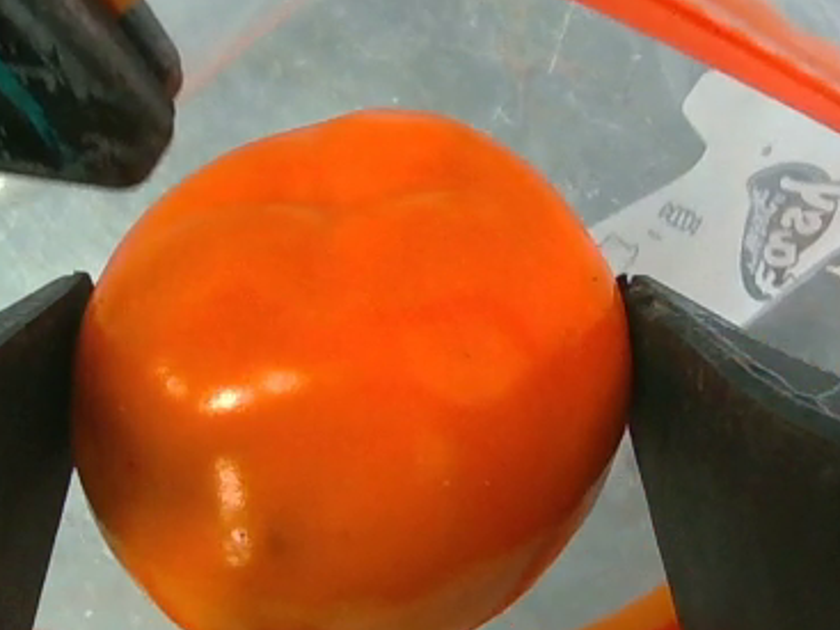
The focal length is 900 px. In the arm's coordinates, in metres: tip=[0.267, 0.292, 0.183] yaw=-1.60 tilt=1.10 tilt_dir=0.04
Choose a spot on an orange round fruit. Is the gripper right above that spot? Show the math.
Orange round fruit: pixel (353, 379)
Where the gripper would land: (352, 287)
Offset right in the image ≈ 0.005 m
Offset up in the image ≈ -0.015 m
Image right, in the arm's axes = (cos(yaw), sin(yaw)) = (cos(-1.60), sin(-1.60)) = (-0.029, -1.000)
Image up, in the arm's axes = (-sin(yaw), cos(yaw)) = (1.000, -0.029)
Move = offset right × image right + offset up × image up = 0.005 × (-0.029, -1.000) + (-0.015) × (1.000, -0.029) = (-0.015, -0.005) m
New position = tip + move = (0.267, 0.292) + (-0.015, -0.005) = (0.252, 0.287) m
Distance to move = √((-0.015)² + (-0.005)²) = 0.016 m
Lined up (within 0.02 m)? 0.016 < 0.02, so yes
